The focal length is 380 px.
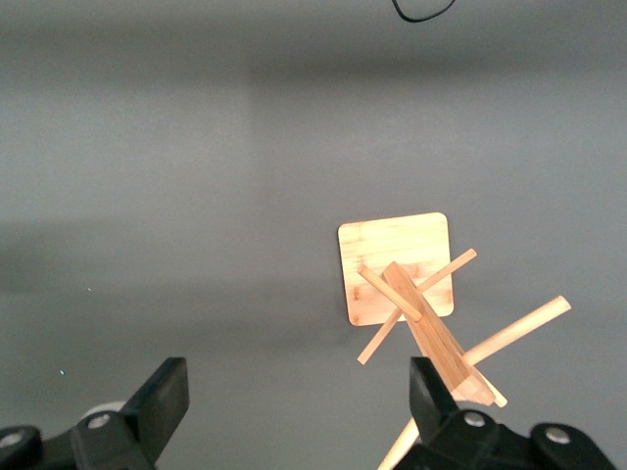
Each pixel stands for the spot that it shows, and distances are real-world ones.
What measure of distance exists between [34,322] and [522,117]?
82.7 cm

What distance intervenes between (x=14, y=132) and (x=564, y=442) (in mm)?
737

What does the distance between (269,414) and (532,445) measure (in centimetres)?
59.9

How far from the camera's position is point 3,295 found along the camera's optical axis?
61.1cm

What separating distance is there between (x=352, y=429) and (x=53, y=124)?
674mm

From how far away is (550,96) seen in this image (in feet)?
1.769

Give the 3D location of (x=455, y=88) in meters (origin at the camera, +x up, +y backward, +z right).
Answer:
(0.213, -0.542, 0.199)

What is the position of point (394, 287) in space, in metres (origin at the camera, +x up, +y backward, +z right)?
(-0.066, -0.491, 0.101)

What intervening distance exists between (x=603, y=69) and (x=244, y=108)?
515mm

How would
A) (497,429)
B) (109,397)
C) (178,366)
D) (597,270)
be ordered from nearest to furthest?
(497,429)
(178,366)
(597,270)
(109,397)

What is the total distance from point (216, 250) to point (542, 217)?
0.498 metres

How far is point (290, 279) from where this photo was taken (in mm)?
592

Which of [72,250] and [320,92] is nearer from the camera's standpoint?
[320,92]

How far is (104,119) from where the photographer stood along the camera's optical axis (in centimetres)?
56.4

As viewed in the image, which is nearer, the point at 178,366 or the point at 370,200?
the point at 178,366

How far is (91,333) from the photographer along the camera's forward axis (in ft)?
2.025

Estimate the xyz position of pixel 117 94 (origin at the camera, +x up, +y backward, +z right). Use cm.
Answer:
(21.1, -55.8, -29.6)

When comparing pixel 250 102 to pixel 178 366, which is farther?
pixel 250 102

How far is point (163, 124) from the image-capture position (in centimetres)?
56.2

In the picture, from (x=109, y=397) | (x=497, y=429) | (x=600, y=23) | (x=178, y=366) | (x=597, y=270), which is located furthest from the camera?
(x=109, y=397)

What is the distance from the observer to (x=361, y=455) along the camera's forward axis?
0.636m

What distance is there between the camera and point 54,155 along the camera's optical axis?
22.60 inches

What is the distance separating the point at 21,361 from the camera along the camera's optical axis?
628 mm
